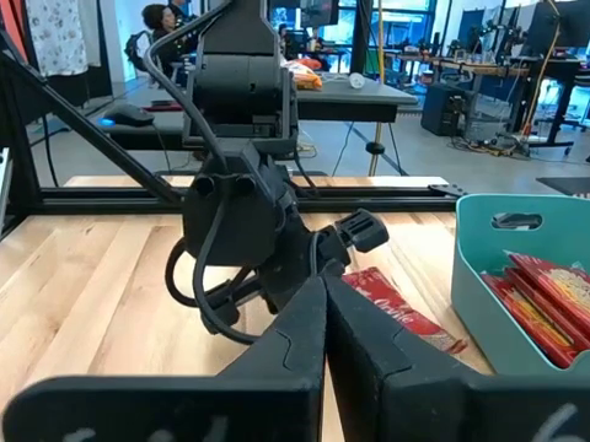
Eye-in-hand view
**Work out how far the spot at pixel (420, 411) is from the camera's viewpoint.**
Around 4.8 cm

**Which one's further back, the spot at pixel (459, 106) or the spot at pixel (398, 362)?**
The spot at pixel (459, 106)

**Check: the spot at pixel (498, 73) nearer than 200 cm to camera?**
No

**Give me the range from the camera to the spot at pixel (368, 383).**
Around 6.7 cm

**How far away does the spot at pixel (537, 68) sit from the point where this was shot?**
Around 354.4 cm

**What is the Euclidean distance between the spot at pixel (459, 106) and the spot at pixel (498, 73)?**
Around 60.4 cm

